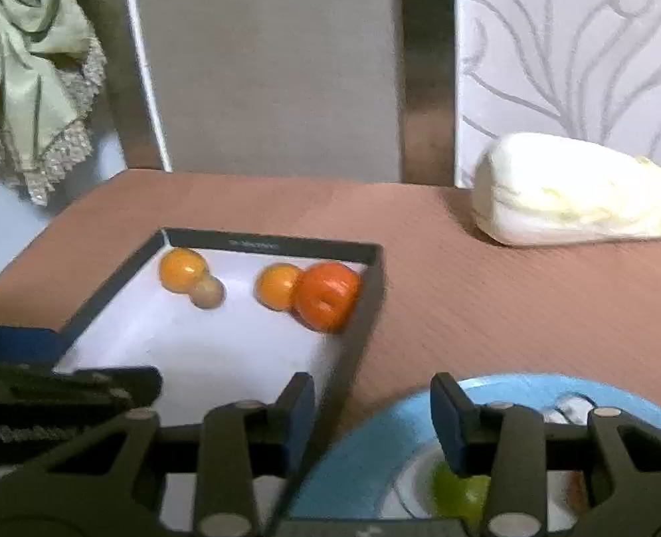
Camera distance of the point at column 349, row 228? Report lengths in m. Leave out the unit.

0.400

how far between the point at column 349, row 228 and the point at column 551, row 168
Report lengths in m. Leave out the unit.

0.166

Which has the lower depth value, the point at column 578, row 164 or the point at column 568, row 366?

point at column 568, row 366

the depth at the point at column 529, row 14? Report lengths in m. Leave out the unit.

0.418

The point at column 102, row 382 and the point at column 345, row 495: which is further from the camera?

point at column 345, row 495

